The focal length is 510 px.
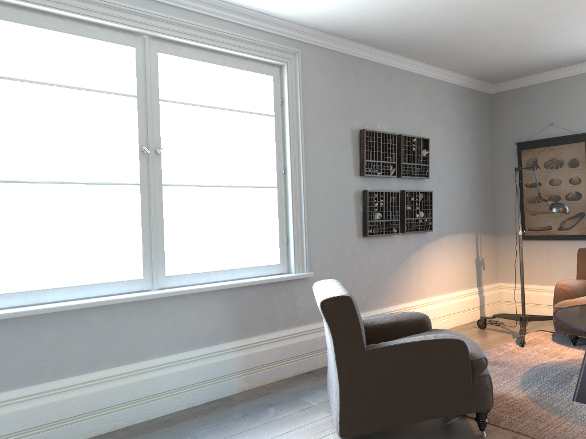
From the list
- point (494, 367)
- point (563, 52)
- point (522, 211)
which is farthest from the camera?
point (522, 211)

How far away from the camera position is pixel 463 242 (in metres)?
5.66

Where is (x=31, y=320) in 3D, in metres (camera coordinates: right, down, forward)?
(-1.41, 0.57, 2.74)

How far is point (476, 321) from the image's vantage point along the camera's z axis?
5637mm

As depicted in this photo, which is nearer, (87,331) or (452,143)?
(87,331)

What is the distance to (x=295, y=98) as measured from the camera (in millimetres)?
4038

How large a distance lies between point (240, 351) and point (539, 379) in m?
2.08

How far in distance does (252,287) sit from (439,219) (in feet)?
8.24

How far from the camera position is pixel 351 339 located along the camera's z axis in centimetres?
262

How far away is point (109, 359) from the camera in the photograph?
3010 mm

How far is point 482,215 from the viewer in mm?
5953

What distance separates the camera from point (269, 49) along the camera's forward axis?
3.87 metres

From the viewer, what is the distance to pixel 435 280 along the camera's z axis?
5.26 m

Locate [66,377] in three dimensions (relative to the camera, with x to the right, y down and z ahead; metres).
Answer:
(-1.27, 0.91, 2.85)

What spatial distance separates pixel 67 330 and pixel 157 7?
6.84 feet

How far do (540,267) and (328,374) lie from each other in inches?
144

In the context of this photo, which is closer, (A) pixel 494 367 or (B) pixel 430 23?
(A) pixel 494 367

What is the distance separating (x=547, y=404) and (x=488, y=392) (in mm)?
713

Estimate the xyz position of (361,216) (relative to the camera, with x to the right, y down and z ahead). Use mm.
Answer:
(611, 6, 4537)

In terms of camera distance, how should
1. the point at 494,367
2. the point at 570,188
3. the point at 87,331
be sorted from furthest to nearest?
the point at 570,188, the point at 494,367, the point at 87,331

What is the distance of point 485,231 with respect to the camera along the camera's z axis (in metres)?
5.98

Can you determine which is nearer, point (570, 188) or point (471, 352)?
point (471, 352)

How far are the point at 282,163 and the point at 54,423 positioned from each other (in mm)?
2321
